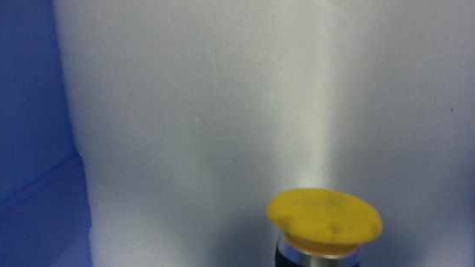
Question: If the foam slides left in the image, does the sideways gap between it and the yellow button at (321, 220) get smaller?
Answer: no

Question: Which is horizontally closer to the image's right edge, the yellow button at (321, 220) or the foam?
Answer: the yellow button

Question: If the photo is cropped starting at the lower edge, would the foam be removed before the yellow button at (321, 220)?
Answer: no

